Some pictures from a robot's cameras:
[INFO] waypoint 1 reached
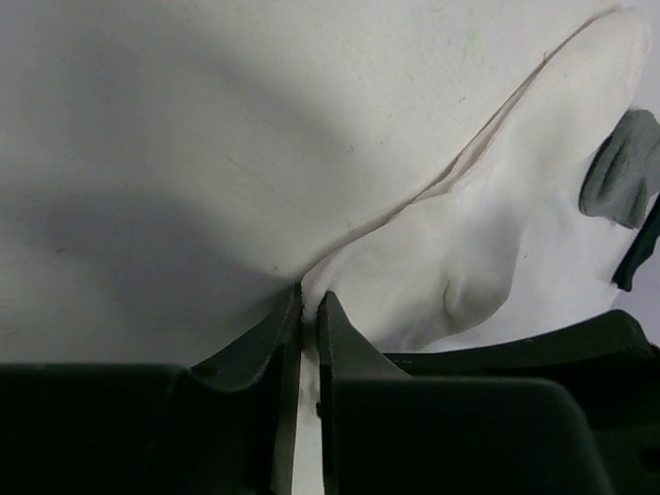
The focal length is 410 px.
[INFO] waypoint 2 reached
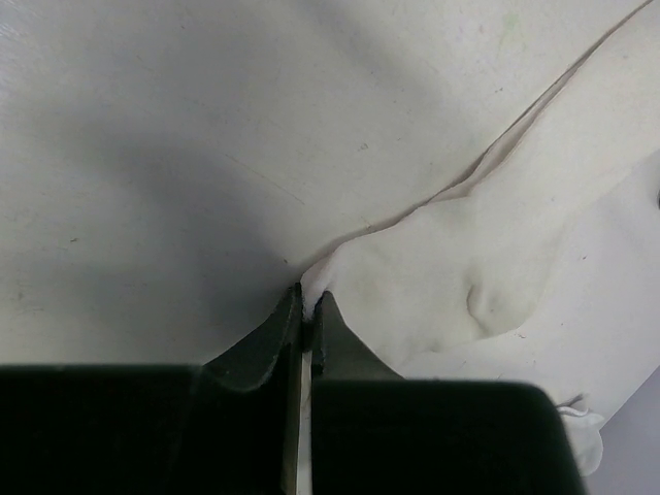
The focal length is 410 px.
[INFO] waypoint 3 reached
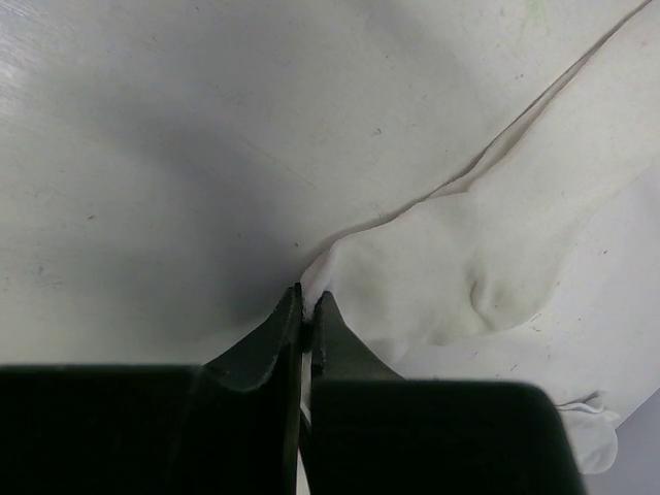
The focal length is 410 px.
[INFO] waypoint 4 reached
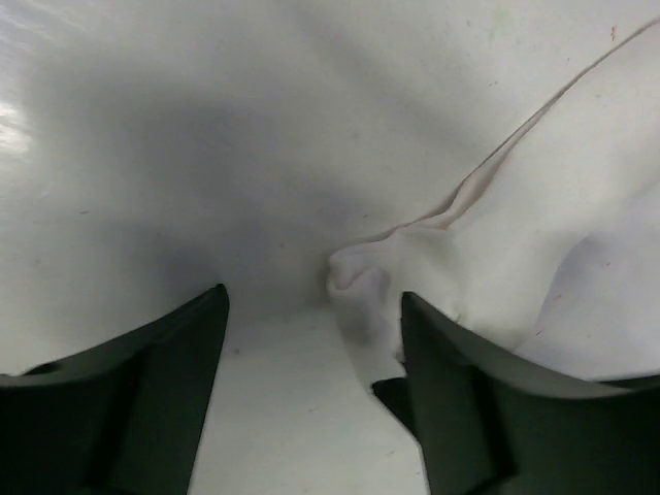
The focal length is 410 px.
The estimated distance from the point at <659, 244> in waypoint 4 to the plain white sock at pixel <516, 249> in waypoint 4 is 14.3 cm.
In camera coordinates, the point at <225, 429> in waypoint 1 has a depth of 5.0 cm.
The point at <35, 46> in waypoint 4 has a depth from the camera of 9.7 cm.
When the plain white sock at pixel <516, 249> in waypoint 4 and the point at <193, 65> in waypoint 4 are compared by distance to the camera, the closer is the point at <193, 65> in waypoint 4.
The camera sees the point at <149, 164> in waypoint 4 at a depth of 12.0 cm.
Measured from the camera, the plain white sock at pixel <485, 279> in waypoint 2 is 20.2 cm away.
